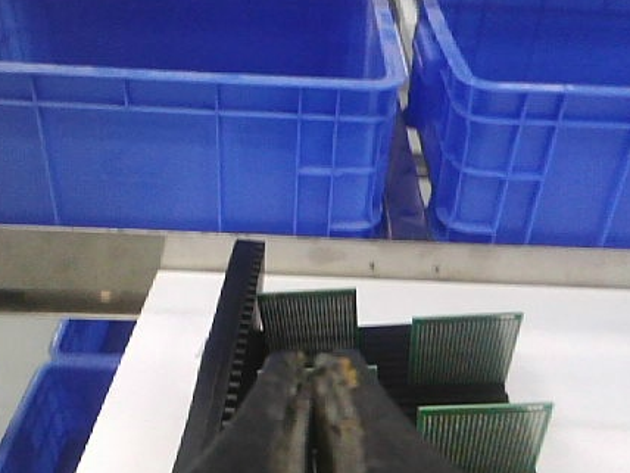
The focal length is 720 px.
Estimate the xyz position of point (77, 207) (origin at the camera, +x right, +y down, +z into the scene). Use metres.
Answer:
(-0.201, -0.025, 0.609)

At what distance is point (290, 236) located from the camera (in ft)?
2.031

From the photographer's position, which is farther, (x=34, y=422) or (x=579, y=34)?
(x=34, y=422)

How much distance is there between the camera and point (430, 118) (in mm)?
700

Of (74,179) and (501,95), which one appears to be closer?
(501,95)

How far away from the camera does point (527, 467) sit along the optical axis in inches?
14.60

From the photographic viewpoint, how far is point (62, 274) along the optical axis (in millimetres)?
634

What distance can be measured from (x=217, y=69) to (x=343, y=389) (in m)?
0.792

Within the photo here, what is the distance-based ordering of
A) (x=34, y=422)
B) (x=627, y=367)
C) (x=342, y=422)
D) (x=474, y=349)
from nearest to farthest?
(x=342, y=422), (x=474, y=349), (x=627, y=367), (x=34, y=422)

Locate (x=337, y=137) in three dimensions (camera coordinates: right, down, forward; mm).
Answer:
(18, -78, 570)

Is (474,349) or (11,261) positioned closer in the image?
(474,349)

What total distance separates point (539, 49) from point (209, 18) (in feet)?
1.253

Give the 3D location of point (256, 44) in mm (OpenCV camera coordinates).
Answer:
(-68, -224, 843)

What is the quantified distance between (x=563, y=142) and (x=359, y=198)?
0.167 metres

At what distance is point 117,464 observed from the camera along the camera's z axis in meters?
0.427

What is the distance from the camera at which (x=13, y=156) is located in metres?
0.581

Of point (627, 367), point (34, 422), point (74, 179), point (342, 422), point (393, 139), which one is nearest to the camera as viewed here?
point (342, 422)

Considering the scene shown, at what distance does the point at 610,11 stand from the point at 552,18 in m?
0.063

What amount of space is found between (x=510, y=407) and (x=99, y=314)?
0.438 m

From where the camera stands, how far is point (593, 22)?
2.708 feet

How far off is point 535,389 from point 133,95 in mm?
364

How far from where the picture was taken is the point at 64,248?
0.619 m

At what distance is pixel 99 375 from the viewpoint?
1007mm
